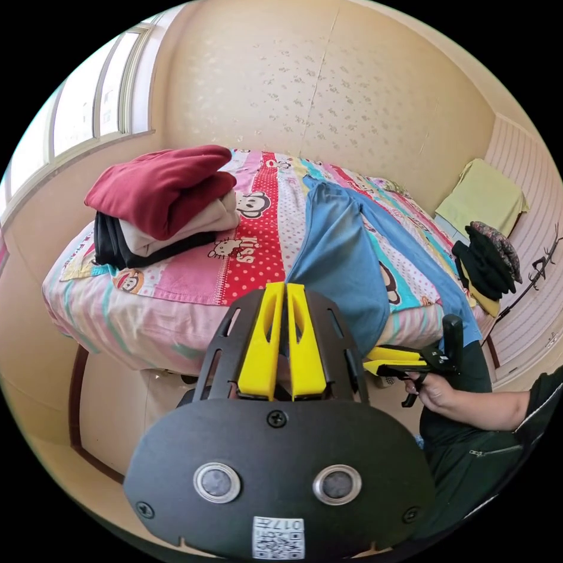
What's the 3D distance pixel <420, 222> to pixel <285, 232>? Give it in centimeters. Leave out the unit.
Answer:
140.7
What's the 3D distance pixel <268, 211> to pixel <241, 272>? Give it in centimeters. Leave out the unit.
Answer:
35.5
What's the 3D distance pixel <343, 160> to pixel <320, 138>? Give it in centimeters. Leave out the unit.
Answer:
38.6
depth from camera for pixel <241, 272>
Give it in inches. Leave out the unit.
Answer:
14.7
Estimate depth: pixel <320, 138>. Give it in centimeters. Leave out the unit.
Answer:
150.1
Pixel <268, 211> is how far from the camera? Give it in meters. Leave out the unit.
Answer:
0.622
